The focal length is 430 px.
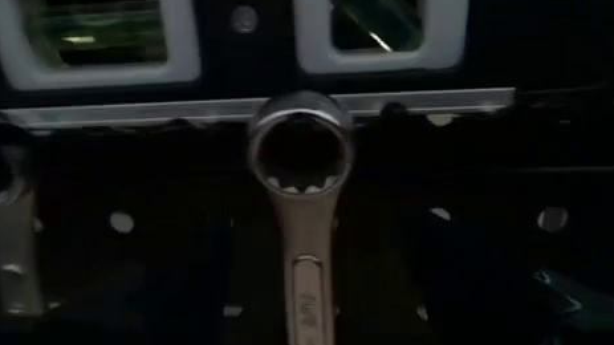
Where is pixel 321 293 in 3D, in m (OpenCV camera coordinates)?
(0.003, 0.028, 0.104)

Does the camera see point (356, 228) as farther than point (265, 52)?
Yes

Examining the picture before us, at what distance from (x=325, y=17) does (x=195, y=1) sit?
0.03 meters

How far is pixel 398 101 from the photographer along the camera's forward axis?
8.9cm

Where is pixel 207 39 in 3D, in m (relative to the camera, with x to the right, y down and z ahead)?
(-0.020, -0.027, 0.086)

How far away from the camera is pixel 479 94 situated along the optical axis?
0.289ft

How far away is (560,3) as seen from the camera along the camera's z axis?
0.271 feet

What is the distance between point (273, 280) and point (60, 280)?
7.5cm

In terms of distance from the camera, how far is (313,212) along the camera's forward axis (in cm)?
9.4

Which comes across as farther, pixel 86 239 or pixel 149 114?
pixel 86 239

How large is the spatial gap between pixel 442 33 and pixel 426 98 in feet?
0.04

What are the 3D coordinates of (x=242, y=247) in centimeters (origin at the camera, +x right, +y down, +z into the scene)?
(-2.1, 2.4, 13.6)

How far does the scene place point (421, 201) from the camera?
127 millimetres

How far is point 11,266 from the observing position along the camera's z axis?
10.0cm

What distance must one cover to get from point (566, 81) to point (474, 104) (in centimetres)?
1.9

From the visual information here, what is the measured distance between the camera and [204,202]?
0.427 ft

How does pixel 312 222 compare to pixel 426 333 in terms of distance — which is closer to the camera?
pixel 312 222

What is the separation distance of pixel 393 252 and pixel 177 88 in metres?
0.08

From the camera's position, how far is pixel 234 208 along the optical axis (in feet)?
0.43

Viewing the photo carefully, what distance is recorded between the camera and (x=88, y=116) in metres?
0.09

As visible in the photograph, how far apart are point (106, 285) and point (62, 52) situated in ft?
0.18
